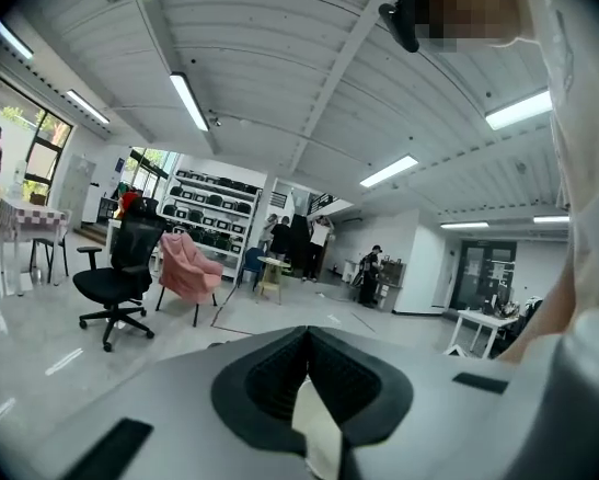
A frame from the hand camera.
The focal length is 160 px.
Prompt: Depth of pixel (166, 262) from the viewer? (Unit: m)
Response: 1.454 m

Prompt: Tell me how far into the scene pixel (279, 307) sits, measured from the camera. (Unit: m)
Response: 2.666 m

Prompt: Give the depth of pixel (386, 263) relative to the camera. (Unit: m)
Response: 4.260 m

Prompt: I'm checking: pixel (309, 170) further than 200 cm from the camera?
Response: yes

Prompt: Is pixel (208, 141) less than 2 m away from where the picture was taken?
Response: no

